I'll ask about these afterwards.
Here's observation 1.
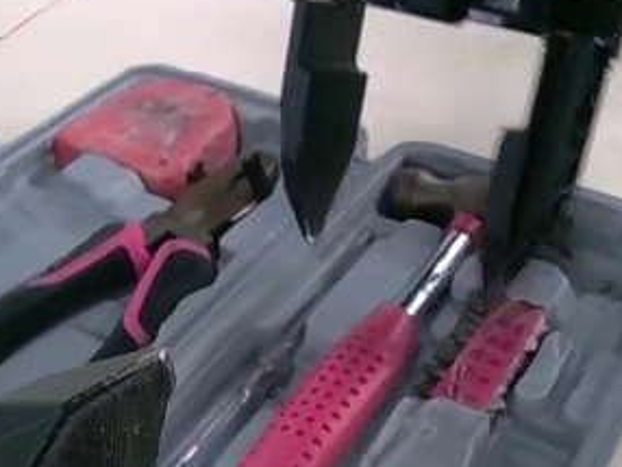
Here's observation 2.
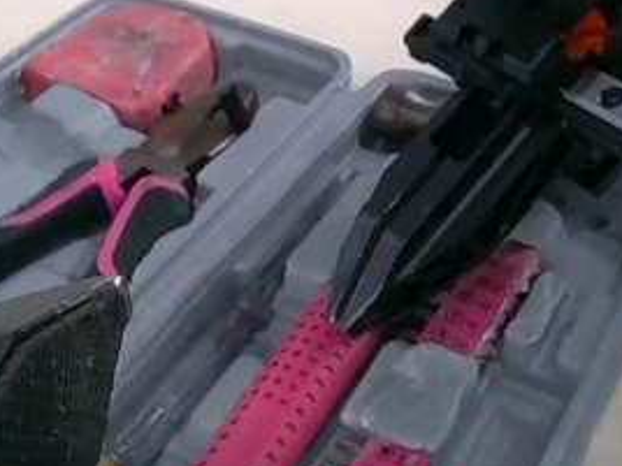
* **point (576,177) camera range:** 265 mm
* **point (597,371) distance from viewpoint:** 234 mm
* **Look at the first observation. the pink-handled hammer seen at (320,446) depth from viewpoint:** 217 mm
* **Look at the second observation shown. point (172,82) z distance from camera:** 331 mm
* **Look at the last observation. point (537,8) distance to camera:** 220 mm
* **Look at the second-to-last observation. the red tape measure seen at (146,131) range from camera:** 339 mm
